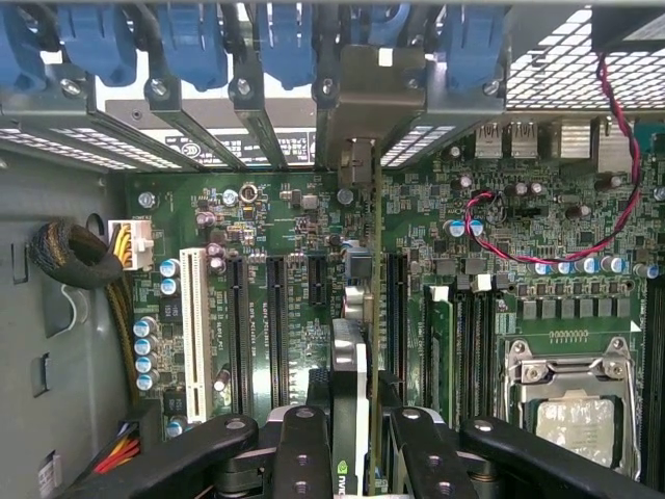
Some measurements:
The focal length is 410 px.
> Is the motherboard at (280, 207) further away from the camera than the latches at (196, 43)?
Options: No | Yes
Yes
